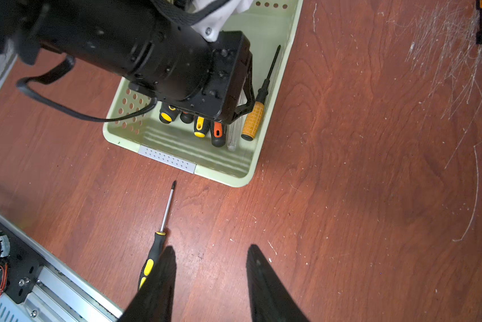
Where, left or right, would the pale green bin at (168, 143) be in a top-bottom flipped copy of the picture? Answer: Left.
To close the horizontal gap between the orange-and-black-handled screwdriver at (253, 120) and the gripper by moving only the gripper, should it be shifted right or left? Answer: Right.
